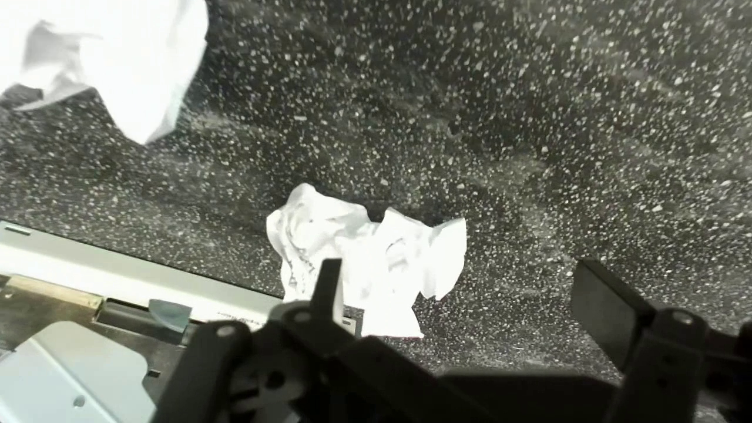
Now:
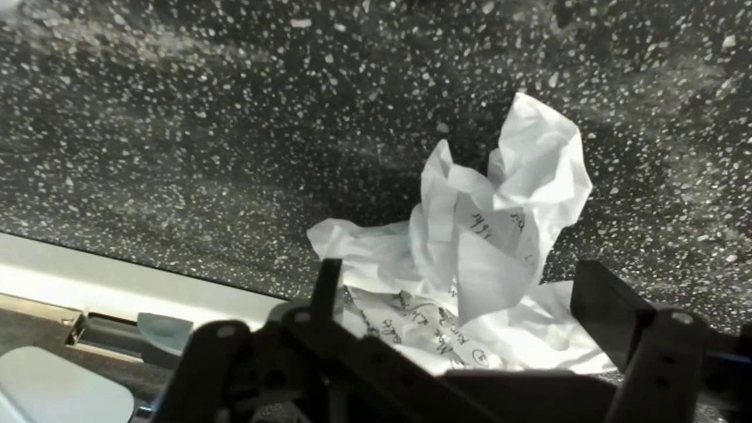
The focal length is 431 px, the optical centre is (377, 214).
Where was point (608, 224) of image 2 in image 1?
[490, 247]
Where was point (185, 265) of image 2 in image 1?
[189, 264]
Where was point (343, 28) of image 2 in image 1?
[326, 123]
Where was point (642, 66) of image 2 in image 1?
[500, 158]
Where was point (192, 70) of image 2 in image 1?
[225, 137]
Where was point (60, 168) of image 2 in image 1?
[111, 189]
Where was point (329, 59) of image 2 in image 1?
[315, 138]
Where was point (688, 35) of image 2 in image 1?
[522, 144]
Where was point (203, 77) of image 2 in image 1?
[231, 142]
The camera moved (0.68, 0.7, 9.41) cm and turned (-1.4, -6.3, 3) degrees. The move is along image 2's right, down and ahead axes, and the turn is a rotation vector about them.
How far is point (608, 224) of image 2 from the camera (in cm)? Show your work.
Match in image 1: (490, 247)
Lens distortion: small
Without the rotation = (490, 247) rotated by (1.4, 6.3, -3) degrees = (544, 230)
Parallax in x = 544 - 608 = -64 px
Pixels from centre = 544 - 377 = 167 px
Depth = (focal length · move right - pixels from centre · move ahead) / parallax = (431 · 0.68 - 167 · 9.41) / (-64) = (293.08 - 1571.47) / (-64) = -1278.39 / (-64) = 20.0 cm
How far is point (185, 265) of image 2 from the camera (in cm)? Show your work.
Match in image 1: (189, 264)
Lens distortion: small
Without the rotation = (189, 264) rotated by (1.4, 6.3, -3) degrees = (246, 260)
Parallax in x = 246 - 185 = 61 px
Pixels from centre = 246 - 377 = -131 px
Depth = (focal length · move right - pixels from centre · move ahead) / parallax = (431 · 0.68 - (-131) · 9.41) / 61 = (293.08 - (-1232.71)) / 61 = 1525.79 / 61 = 25.0 cm
